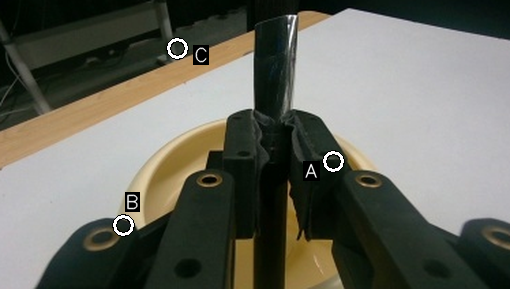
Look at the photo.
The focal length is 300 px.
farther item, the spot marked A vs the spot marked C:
spot marked C
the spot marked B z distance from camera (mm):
63
